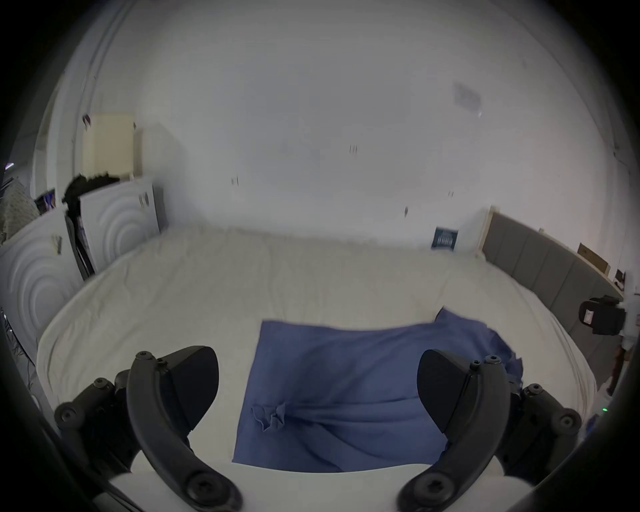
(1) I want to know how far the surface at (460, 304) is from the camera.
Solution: 0.535 meters
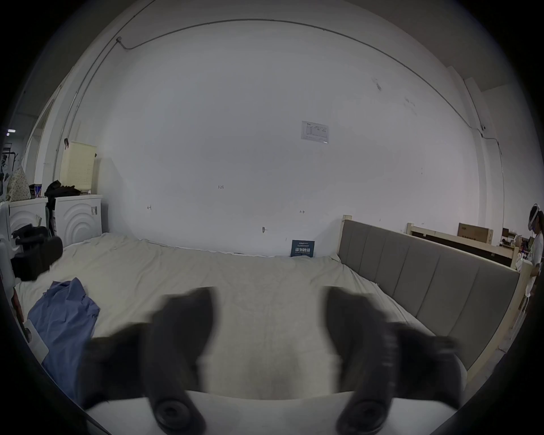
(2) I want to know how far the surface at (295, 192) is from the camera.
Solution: 1.166 meters
